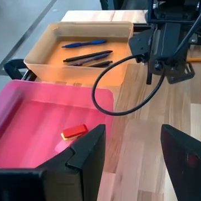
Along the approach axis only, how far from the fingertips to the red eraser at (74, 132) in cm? 22.6
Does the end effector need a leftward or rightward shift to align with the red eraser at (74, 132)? left
